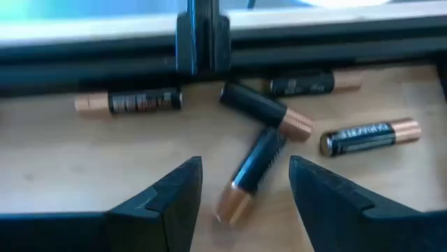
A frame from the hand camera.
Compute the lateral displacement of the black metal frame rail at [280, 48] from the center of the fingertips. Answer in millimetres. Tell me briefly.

Roughly 15 millimeters to the right for the black metal frame rail at [280, 48].

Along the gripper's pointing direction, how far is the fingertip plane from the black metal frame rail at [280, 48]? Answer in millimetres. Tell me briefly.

21 millimeters along the approach axis.

